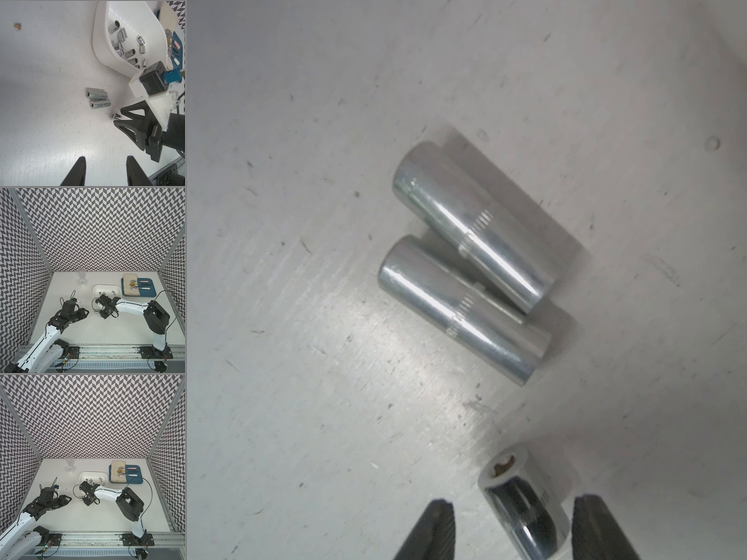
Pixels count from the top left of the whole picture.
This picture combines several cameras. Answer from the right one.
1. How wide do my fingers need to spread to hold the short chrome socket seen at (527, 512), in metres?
Something like 0.018 m.
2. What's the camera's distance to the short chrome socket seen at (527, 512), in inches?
Depth: 4.1 in.
